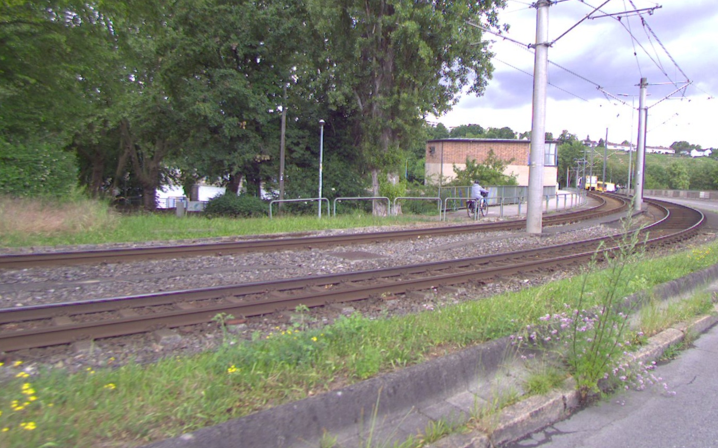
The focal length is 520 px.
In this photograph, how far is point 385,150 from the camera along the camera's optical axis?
21762 mm

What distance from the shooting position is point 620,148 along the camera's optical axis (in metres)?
74.9

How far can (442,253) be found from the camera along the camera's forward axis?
11.3m

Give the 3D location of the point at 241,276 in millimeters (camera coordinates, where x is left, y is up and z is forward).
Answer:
(1838, -795, 8392)

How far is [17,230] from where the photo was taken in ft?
38.2

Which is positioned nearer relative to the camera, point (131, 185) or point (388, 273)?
point (388, 273)

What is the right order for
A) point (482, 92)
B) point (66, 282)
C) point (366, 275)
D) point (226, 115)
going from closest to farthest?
point (66, 282)
point (366, 275)
point (482, 92)
point (226, 115)

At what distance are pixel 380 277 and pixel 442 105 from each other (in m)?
14.6

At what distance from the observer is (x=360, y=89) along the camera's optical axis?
21681mm

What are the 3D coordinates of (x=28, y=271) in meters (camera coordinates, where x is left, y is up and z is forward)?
(4.76, -0.64, 7.85)

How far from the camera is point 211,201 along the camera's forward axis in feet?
80.7

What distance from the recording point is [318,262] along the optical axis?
9802mm

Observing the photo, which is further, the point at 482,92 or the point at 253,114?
the point at 482,92

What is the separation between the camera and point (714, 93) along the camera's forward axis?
2503cm

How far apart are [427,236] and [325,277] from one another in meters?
5.85

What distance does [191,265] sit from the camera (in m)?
8.87

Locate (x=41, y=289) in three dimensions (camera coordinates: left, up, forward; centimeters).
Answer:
(419, -83, 718)

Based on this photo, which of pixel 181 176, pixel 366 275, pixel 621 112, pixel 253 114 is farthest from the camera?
pixel 621 112

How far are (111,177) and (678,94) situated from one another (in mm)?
51445

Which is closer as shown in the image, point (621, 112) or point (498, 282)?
point (498, 282)

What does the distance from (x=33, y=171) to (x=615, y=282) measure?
15.4 meters

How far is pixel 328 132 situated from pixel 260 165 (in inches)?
159

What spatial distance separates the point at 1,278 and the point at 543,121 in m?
13.0
